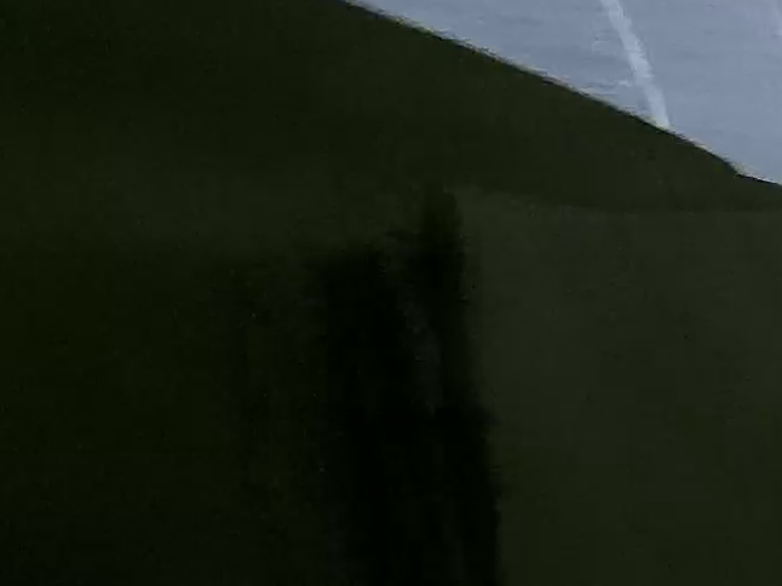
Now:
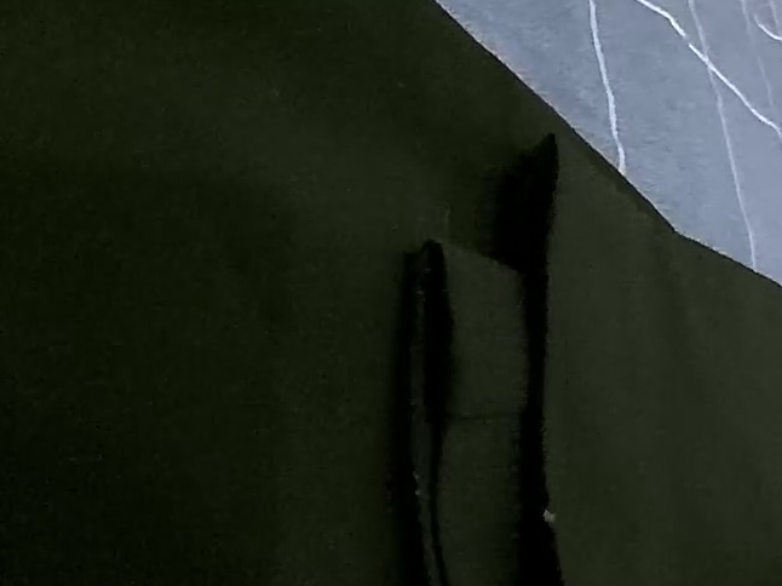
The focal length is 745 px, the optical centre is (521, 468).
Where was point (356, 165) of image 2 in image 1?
[288, 200]
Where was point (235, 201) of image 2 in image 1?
[153, 276]
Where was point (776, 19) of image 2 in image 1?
out of view
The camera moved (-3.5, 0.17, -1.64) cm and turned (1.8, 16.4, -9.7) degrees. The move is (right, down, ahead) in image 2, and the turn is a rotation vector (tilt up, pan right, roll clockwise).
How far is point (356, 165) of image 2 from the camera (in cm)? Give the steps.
In image 1: (288, 200)
Lens distortion: too large to triangulate
Depth by eye ~ 12.1 cm
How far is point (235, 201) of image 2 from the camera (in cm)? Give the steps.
In image 1: (153, 276)
Lens distortion: too large to triangulate
Depth by eye ~ 10.0 cm
